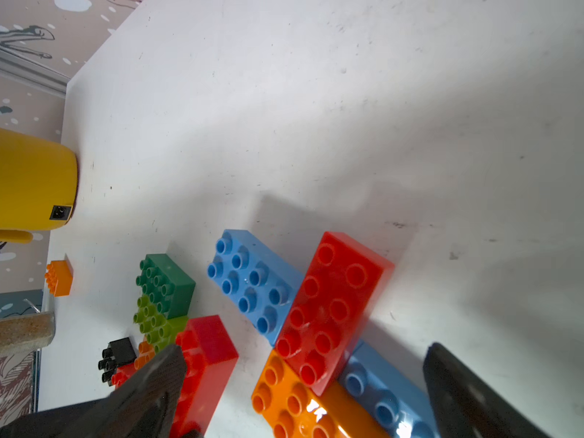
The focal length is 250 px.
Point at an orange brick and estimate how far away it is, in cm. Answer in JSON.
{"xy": [58, 277], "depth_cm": 42.1}
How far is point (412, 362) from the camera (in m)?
0.126
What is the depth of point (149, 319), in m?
0.236
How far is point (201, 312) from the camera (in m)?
0.224
